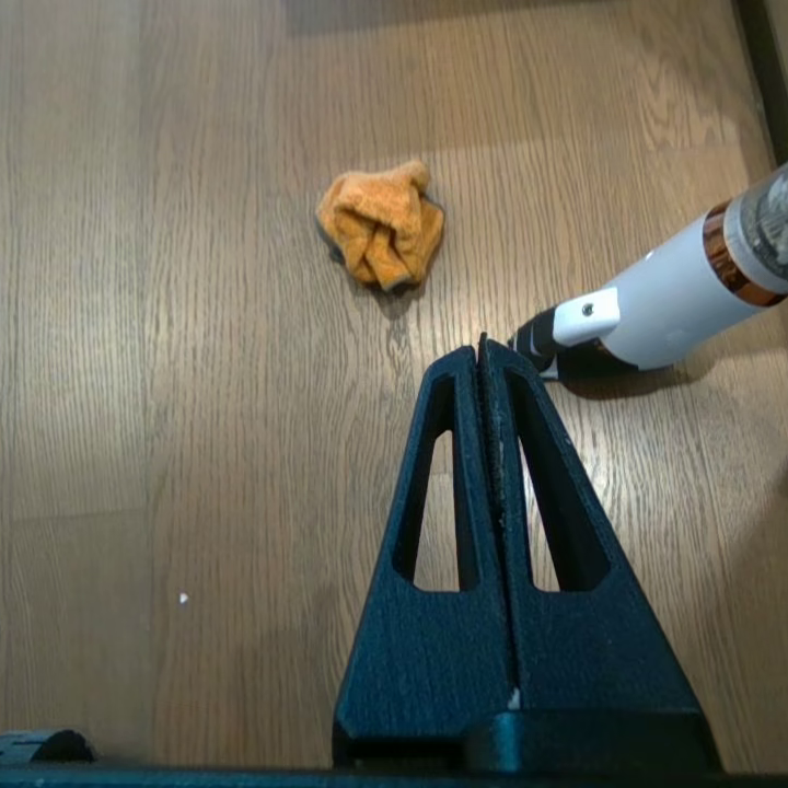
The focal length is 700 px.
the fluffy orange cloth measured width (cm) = 10.3
